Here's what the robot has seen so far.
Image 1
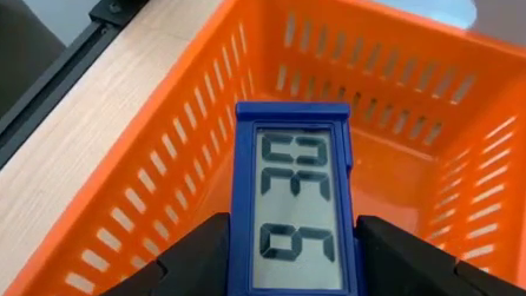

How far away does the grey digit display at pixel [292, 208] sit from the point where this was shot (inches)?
Roughly 3.9 inches.
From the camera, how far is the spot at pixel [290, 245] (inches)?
3.7 inches.
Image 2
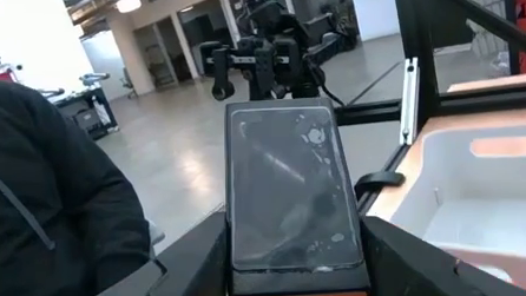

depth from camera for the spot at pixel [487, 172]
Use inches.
Looks like 15.2 inches.
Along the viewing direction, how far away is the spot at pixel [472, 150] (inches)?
15.5 inches from the camera.
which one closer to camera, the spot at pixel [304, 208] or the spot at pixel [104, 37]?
The spot at pixel [304, 208] is the nearer one.
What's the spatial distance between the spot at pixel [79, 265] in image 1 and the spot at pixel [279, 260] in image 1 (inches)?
My estimate is 2.2 inches.
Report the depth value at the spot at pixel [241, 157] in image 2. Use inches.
It's about 4.2 inches away.
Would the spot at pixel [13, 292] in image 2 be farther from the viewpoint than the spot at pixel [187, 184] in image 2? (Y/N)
N.
